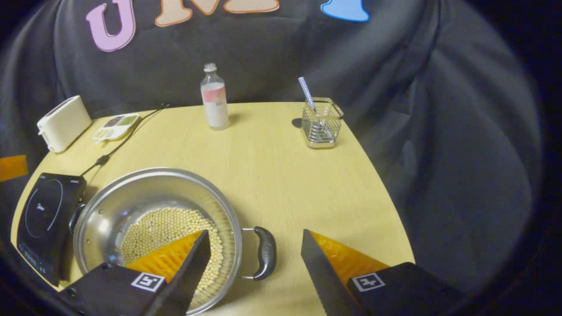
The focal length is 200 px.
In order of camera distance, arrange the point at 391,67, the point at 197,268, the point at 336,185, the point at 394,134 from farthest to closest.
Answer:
the point at 394,134
the point at 391,67
the point at 336,185
the point at 197,268

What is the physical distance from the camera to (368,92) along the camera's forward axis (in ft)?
1.677

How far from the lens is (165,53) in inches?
15.21

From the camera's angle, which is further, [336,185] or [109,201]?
[336,185]

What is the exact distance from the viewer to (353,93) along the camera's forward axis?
51.7cm

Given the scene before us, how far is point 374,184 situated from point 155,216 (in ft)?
1.197

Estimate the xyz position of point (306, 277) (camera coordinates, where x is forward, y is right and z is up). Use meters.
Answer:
(0.185, 0.035, -0.162)

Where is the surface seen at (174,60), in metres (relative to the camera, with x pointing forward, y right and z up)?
(0.409, -0.289, 0.316)

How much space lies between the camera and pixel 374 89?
50.2 cm

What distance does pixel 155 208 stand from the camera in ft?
0.784

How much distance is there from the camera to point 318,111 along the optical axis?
1.299 feet

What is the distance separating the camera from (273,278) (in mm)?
183

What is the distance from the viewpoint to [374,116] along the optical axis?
575 mm

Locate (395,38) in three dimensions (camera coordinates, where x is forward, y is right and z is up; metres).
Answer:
(0.361, 0.340, 0.377)

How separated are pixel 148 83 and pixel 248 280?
0.637m

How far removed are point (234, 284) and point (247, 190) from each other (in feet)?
0.531

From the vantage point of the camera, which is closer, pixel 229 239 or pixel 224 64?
pixel 229 239

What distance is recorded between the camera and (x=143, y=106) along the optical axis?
50.8 cm

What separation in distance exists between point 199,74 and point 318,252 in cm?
54.6

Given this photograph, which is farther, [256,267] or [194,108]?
[194,108]

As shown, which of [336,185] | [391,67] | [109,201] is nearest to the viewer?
[109,201]

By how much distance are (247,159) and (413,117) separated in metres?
0.603

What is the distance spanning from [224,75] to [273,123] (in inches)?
8.42
